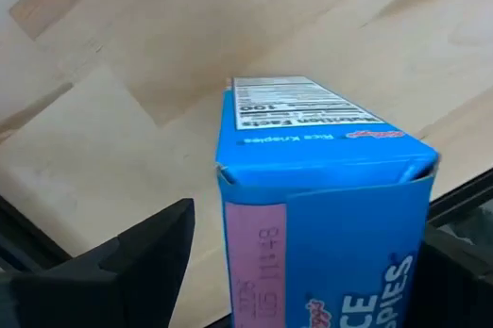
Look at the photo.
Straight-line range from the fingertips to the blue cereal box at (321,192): 0.060 m.
